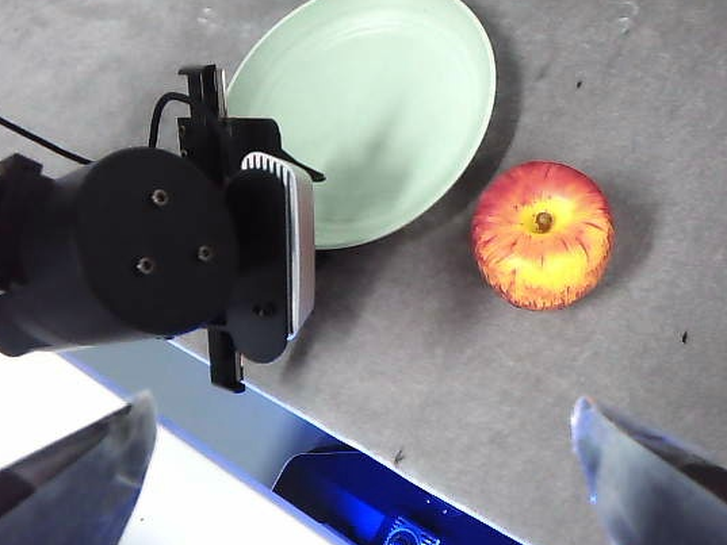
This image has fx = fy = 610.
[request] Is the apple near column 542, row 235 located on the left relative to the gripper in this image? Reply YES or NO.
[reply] NO
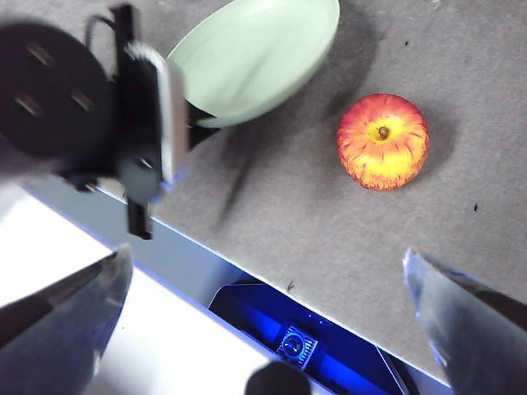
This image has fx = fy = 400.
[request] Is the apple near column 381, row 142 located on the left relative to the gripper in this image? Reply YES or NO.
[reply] NO
